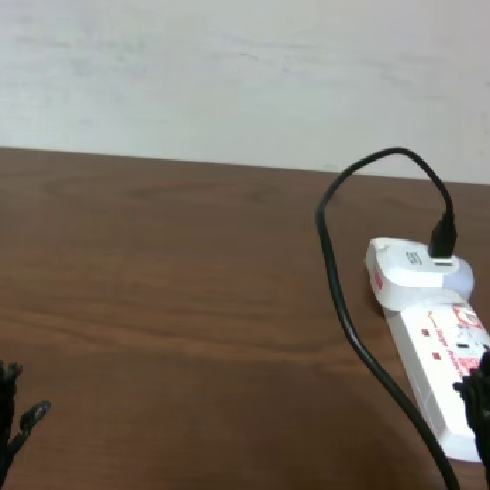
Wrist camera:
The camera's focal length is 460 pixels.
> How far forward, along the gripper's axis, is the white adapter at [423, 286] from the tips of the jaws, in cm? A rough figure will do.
About 21 centimetres.
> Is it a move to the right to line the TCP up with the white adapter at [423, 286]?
Yes.
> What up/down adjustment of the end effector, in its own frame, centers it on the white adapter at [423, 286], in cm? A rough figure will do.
Down by 10 centimetres.
